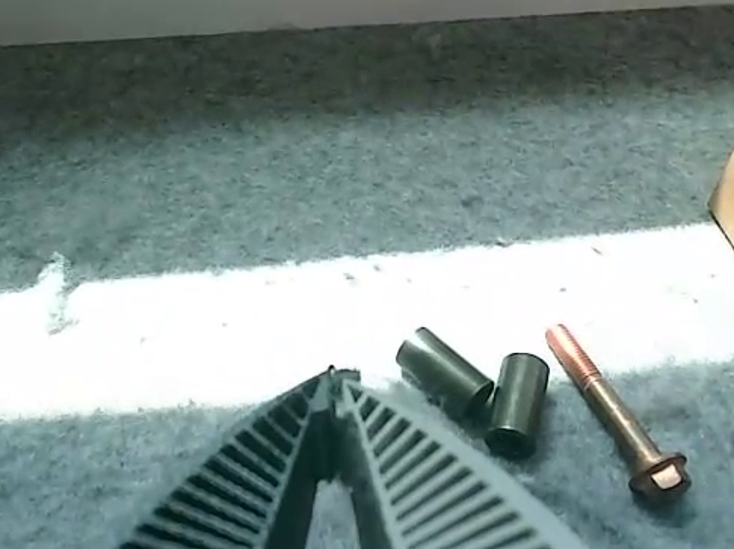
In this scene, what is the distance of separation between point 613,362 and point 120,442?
7.21 inches

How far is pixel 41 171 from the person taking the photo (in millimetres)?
332

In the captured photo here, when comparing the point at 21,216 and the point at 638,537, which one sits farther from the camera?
the point at 21,216

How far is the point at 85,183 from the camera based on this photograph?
12.87 inches

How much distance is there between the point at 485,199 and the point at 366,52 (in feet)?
0.479

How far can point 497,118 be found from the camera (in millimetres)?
371

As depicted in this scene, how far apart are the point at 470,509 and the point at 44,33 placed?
1.384ft

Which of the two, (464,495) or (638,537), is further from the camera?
(638,537)

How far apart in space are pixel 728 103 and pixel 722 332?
6.89 inches

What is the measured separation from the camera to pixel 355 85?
0.390 metres

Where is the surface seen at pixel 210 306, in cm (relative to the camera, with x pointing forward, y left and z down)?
(27.7, 6.3, 1.3)

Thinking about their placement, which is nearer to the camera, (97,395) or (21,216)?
(97,395)

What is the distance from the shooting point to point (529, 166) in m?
0.343

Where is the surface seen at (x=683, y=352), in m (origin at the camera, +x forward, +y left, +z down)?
(0.266, -0.123, 0.030)

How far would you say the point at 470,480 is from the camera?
9.5cm

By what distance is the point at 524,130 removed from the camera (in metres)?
0.364

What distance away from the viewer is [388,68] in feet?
1.322
